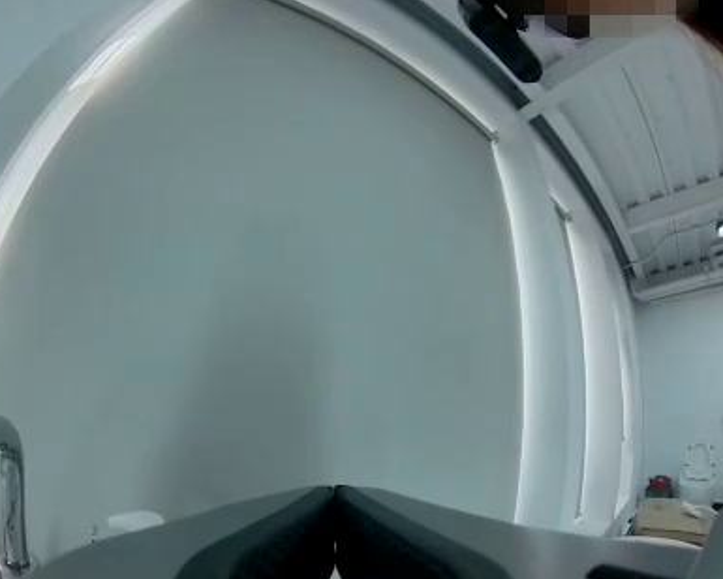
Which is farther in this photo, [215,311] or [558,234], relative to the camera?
[558,234]

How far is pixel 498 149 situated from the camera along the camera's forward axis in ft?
5.20

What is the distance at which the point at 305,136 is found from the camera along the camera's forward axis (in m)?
0.75

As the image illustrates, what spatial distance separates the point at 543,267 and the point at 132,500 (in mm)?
1541

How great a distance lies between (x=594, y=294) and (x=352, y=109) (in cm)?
210.0

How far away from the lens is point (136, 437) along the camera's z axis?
0.32m

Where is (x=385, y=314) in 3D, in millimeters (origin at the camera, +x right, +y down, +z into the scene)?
(61, 61, 702)

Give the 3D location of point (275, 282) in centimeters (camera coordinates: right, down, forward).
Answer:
(-17.3, -1.7, 55.9)

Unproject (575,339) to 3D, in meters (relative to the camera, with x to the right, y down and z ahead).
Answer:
(0.935, 0.176, 1.082)

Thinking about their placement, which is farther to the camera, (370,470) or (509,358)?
(509,358)

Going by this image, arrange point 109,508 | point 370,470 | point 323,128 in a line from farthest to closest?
point 323,128 → point 370,470 → point 109,508

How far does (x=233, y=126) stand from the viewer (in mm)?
635

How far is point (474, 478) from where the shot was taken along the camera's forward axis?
72.4 cm

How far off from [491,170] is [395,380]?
4.342ft

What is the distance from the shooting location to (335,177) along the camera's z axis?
76.0 centimetres

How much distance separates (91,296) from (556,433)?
1.43 meters

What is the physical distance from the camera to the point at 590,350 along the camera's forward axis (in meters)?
1.75

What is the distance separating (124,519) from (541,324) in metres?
1.43

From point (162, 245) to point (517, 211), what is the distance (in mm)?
1502

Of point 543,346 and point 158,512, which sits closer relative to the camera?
point 158,512

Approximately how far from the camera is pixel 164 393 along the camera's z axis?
0.37m

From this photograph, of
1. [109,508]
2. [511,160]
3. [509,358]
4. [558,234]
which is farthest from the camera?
[511,160]

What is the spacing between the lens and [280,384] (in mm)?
492
